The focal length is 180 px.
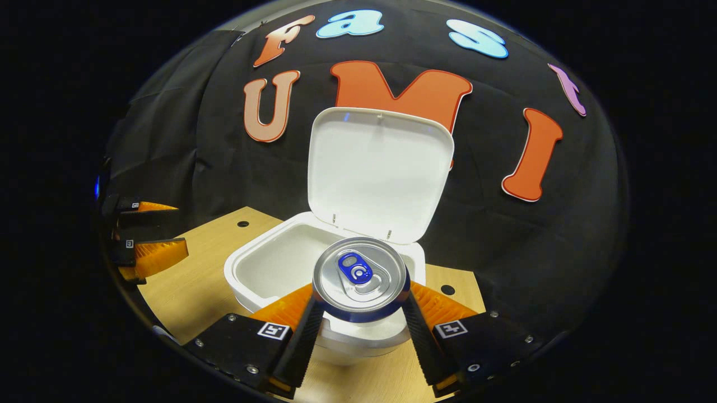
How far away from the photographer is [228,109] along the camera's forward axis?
0.50 metres

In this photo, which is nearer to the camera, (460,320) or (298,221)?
(460,320)

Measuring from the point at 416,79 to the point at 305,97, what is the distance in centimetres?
29.8

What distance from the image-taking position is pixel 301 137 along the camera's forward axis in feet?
1.51

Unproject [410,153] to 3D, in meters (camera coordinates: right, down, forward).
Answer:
(0.057, -0.068, 0.190)

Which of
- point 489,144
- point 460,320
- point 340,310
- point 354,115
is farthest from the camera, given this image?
point 489,144

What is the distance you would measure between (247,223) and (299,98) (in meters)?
0.57

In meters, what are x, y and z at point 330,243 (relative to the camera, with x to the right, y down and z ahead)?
(-0.046, 0.065, 0.272)

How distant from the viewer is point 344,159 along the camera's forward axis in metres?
0.22

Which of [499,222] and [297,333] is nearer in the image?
[297,333]

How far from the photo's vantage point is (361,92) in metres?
0.34

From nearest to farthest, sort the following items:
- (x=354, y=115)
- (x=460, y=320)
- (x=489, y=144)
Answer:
(x=460, y=320)
(x=354, y=115)
(x=489, y=144)

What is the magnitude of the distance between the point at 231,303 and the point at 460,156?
2.215ft

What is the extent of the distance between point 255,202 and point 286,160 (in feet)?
1.04

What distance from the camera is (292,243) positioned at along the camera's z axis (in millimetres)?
252

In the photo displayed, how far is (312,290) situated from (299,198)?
0.49 metres

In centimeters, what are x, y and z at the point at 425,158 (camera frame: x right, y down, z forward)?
(7.5, -6.1, 18.6)

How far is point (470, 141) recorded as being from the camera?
32.0 centimetres

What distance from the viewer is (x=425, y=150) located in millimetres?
182

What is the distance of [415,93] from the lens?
1.011ft

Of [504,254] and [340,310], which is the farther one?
[504,254]

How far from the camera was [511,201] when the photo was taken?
13.08 inches

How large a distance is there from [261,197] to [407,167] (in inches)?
25.38
